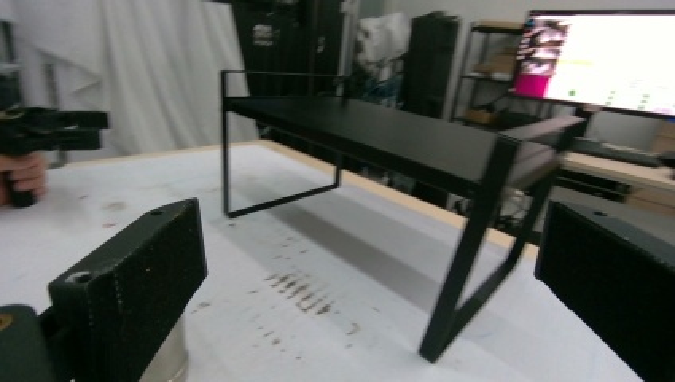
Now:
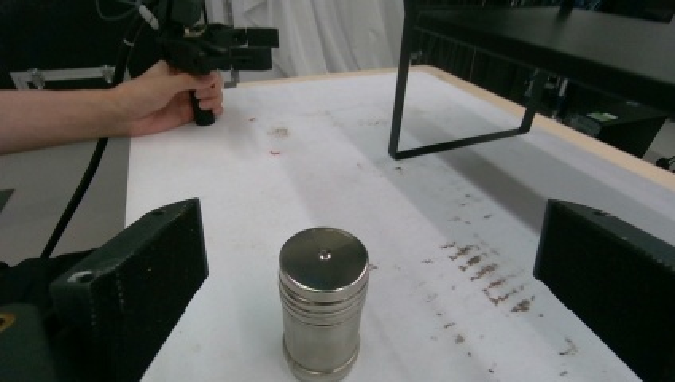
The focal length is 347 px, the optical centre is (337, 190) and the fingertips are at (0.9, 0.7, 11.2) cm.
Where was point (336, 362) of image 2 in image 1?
[164, 374]
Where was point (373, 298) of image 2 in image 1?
[204, 328]
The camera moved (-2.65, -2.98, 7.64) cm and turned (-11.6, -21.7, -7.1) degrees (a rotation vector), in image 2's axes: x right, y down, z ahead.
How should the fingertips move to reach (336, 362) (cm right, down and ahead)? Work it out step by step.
In image 1: (164, 374)
Lens distortion: small
Corrected for the turn = (164, 374) rotated by (11.6, 21.7, 7.1) degrees = (301, 266)
Shift in y = 266 - 362 = -96 px
Pixels from centre = 266 - 190 = 76 px
Depth = (focal length * move down - pixels from centre * move ahead) / shift = (347 * (-2.98) - 76 * 7.64) / (-96) = (-1034.06 - 580.64) / (-96) = -1614.7 / (-96) = 16.8 cm
Right of the camera = (x - centre x) * depth / focal length = (336 - 337) * 16.8 / 347 = 0.0 cm
Down from the camera = (y - centre y) * depth / focal length = (362 - 190) * 16.8 / 347 = 8.3 cm
From the fingertips = (right, down, depth) - fingertips = (0.0, 8.3, 16.8) - (0.9, 0.7, 11.2) = (-0.9, 7.6, 5.6) cm
Between the fingers? no
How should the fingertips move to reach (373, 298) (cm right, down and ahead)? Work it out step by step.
In image 1: (204, 328)
Lens distortion: small
Corrected for the turn = (204, 328) rotated by (11.6, 21.7, 7.1) degrees = (335, 237)
Shift in y = 237 - 298 = -61 px
Pixels from centre = 237 - 190 = 47 px
Depth = (focal length * move down - pixels from centre * move ahead) / shift = (347 * (-2.98) - 47 * 7.64) / (-61) = (-1034.06 - 359.08) / (-61) = -1393.14 / (-61) = 22.8 cm
Right of the camera = (x - centre x) * depth / focal length = (373 - 337) * 22.8 / 347 = 2.4 cm
Down from the camera = (y - centre y) * depth / focal length = (298 - 190) * 22.8 / 347 = 7.1 cm
From the fingertips = (right, down, depth) - fingertips = (2.4, 7.1, 22.8) - (0.9, 0.7, 11.2) = (1.5, 6.4, 11.6) cm
Between the fingers? no
